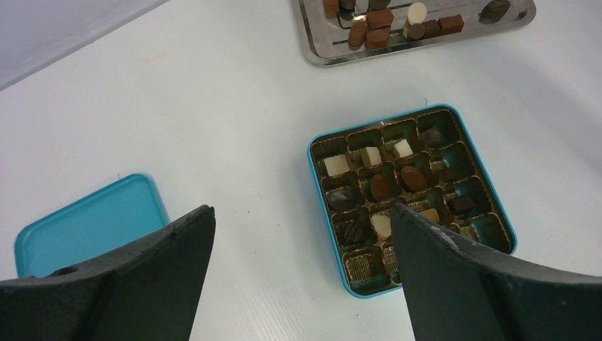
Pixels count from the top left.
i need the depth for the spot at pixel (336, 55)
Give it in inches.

17.8 in

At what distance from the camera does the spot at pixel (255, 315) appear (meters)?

0.354 m

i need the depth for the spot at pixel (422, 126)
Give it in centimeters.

37.6 cm

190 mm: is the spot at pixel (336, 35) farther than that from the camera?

yes

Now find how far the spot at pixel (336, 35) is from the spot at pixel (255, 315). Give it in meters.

0.402 m

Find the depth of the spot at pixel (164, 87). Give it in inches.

17.9 in

